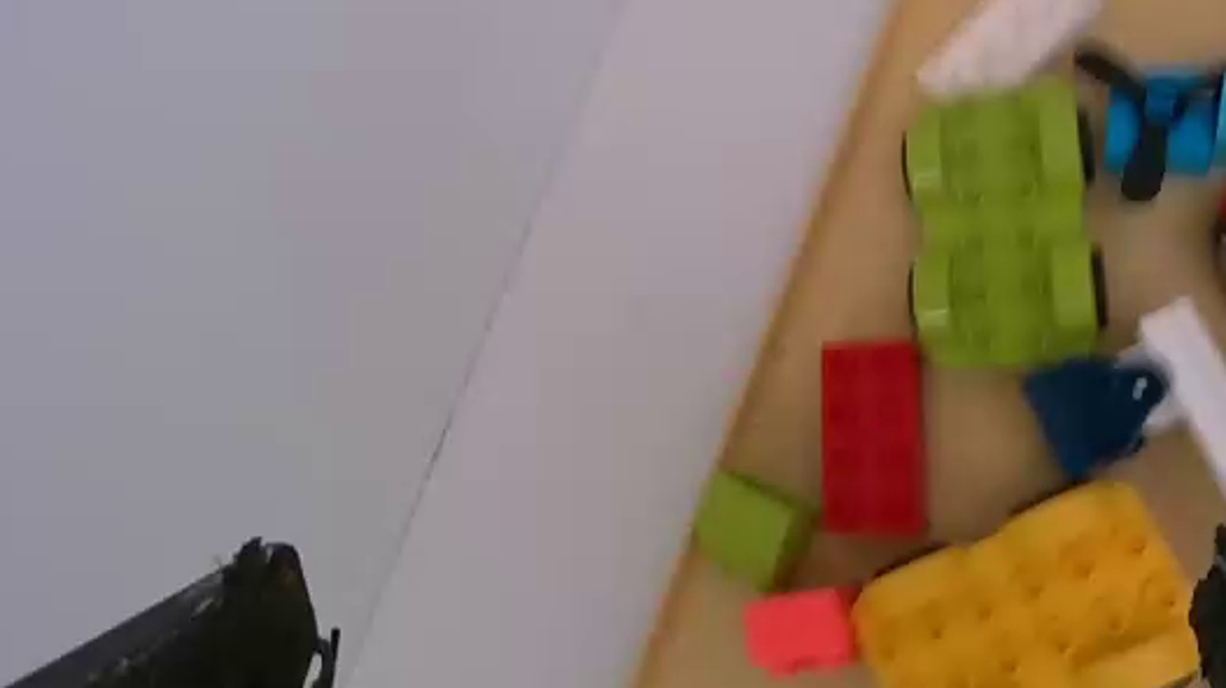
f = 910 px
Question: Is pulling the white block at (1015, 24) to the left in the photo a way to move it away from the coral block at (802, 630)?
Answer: no

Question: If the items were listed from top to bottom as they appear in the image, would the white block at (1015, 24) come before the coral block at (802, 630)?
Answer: yes

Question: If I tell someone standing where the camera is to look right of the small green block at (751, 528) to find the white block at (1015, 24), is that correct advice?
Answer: yes

